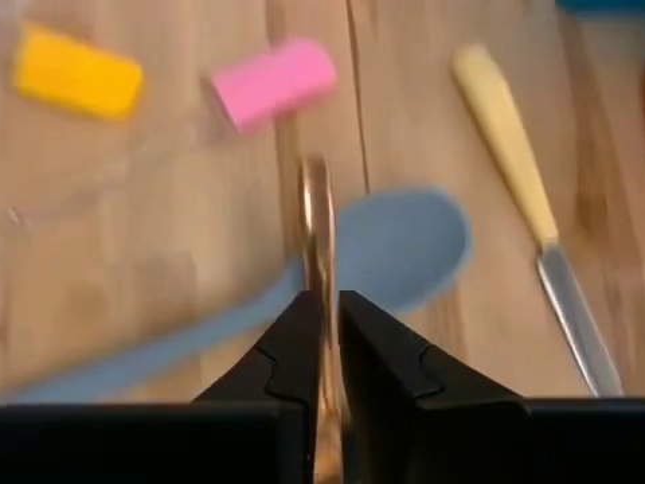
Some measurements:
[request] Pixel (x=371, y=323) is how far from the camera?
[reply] roughly 3.4 inches
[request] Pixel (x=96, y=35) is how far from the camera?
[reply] roughly 8.3 inches
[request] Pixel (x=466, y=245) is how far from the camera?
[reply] roughly 8.1 inches
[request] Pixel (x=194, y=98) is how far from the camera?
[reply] roughly 8.5 inches
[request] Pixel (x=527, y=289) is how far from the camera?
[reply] roughly 9.0 inches
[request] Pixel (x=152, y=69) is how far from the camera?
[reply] roughly 8.4 inches
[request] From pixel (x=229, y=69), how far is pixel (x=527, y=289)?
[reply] roughly 7.4 inches
